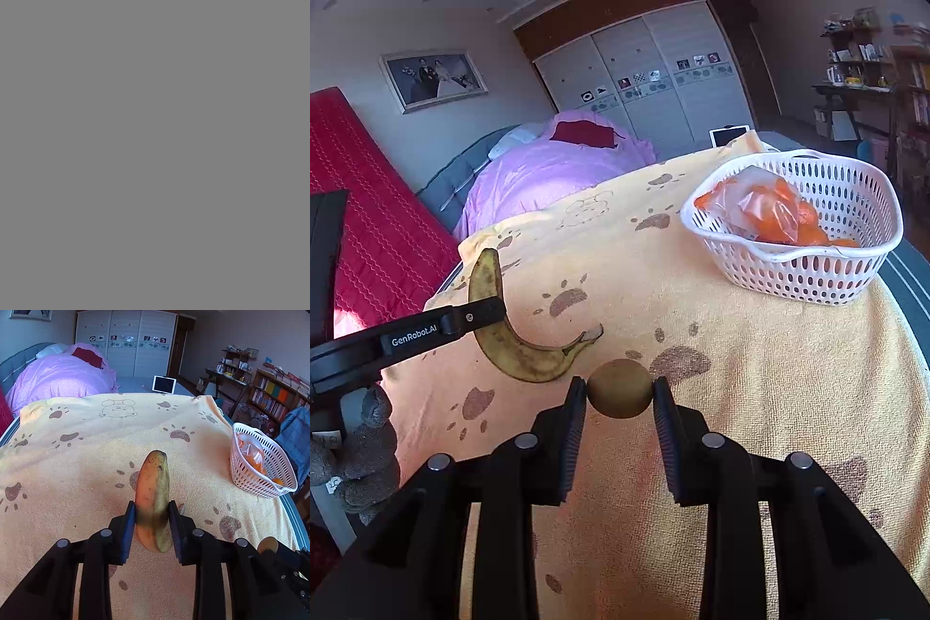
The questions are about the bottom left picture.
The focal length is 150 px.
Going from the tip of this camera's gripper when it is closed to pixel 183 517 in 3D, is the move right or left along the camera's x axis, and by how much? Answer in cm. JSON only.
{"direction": "right", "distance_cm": 2.3}

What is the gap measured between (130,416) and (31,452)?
0.829 ft

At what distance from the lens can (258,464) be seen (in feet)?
0.741

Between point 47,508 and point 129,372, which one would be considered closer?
point 47,508

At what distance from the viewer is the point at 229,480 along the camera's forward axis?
0.855 feet

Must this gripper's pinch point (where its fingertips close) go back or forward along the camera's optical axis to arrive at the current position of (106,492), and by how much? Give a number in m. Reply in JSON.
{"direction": "forward", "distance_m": 0.076}

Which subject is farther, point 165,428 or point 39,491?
point 165,428

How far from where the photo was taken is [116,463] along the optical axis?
9.66 inches

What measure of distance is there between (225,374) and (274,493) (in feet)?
8.826

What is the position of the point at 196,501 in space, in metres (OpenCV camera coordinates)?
(0.065, 0.056, 0.220)

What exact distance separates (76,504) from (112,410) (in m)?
0.278

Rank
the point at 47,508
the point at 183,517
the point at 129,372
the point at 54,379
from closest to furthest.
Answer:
1. the point at 183,517
2. the point at 47,508
3. the point at 54,379
4. the point at 129,372

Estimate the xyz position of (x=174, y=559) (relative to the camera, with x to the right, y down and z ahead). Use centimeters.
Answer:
(2.5, 11.6, 15.4)

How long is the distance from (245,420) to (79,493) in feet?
6.936

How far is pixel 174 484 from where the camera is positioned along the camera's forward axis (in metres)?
0.237

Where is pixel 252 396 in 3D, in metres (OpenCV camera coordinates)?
(1.577, -1.104, 1.792)

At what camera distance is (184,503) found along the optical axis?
21.4 centimetres

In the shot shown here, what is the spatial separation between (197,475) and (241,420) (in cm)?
200.5

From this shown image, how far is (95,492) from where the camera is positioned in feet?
0.663

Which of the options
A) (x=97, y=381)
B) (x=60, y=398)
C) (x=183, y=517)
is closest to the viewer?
(x=183, y=517)

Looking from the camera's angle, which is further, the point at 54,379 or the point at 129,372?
the point at 129,372

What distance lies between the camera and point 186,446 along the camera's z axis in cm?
30.0

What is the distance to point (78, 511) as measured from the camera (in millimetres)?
177

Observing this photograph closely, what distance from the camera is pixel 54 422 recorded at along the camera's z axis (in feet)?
0.996

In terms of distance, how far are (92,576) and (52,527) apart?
0.161 metres

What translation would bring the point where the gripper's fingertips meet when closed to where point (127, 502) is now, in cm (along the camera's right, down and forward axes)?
(-3.6, 1.7, 7.1)

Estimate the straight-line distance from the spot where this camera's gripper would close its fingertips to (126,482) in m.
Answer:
0.103
